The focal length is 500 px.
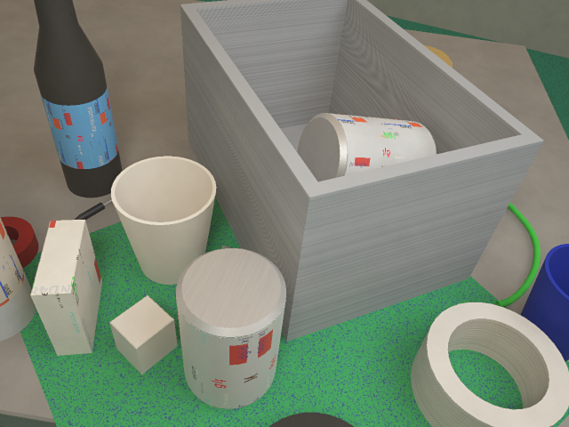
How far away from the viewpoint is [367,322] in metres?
0.457

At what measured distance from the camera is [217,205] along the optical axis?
21.62 inches

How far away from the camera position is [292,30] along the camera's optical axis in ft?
1.855

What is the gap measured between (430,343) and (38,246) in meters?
0.370

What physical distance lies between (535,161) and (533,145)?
0.306 metres

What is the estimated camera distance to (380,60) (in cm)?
53.7

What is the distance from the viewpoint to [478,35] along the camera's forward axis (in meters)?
2.532

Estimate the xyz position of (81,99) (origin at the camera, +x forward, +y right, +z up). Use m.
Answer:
(0.461, -0.186, 0.104)

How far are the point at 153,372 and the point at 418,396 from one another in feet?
0.699

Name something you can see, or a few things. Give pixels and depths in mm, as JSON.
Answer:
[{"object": "cup", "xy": [164, 202], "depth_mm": 480}, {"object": "plug", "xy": [93, 210], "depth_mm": 518}, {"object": "block", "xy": [144, 334], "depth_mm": 384}]

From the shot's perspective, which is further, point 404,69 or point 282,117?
point 282,117

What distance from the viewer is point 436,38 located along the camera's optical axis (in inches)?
35.34

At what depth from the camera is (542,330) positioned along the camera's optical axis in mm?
423

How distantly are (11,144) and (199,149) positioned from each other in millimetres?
225

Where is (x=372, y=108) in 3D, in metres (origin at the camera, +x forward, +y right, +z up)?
(0.571, 0.100, 0.119)

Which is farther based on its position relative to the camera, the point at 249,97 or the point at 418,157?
the point at 418,157

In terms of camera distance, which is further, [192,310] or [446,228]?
[446,228]

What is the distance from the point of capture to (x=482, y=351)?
1.452 feet
